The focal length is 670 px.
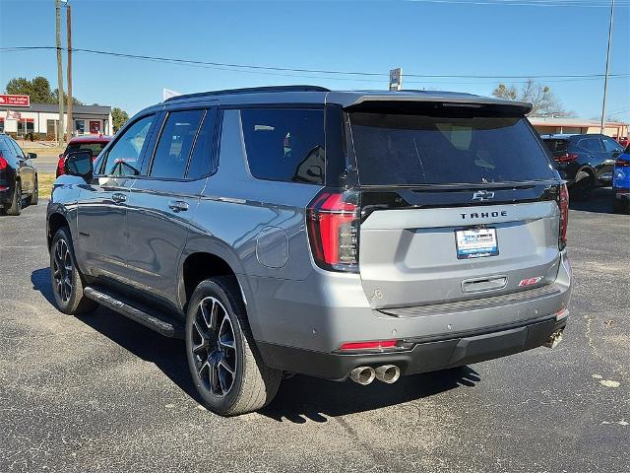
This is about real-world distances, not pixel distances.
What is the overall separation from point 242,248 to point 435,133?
121 cm

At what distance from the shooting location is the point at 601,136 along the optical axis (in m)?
17.6

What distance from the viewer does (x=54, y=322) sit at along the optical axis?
5.97 metres

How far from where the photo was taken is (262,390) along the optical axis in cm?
378

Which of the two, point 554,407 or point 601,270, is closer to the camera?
point 554,407

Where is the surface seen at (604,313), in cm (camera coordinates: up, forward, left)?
(-74, 641, -278)

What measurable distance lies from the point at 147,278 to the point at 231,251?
1258 mm

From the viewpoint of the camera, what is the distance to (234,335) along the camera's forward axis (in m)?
3.74

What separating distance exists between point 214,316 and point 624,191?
12513 millimetres

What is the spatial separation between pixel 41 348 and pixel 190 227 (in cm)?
202

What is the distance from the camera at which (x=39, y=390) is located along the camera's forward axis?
14.2ft

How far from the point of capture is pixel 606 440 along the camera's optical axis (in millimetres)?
3678

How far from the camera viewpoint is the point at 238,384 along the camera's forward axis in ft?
12.3

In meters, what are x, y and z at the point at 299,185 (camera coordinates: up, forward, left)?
(0.26, 3.44, 0.08)

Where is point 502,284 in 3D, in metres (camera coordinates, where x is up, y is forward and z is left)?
(-0.26, 3.61, -1.01)

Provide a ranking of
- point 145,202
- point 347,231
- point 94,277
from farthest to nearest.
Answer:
point 94,277 → point 145,202 → point 347,231

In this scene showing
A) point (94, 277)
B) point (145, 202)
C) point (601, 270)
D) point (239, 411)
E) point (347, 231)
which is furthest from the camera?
point (601, 270)

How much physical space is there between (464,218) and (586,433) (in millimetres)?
1468

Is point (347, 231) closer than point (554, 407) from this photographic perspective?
Yes

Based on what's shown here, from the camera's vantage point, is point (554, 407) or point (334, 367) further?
point (554, 407)

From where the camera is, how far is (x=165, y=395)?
429cm

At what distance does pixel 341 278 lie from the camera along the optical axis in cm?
319

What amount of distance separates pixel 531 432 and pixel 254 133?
91.8 inches
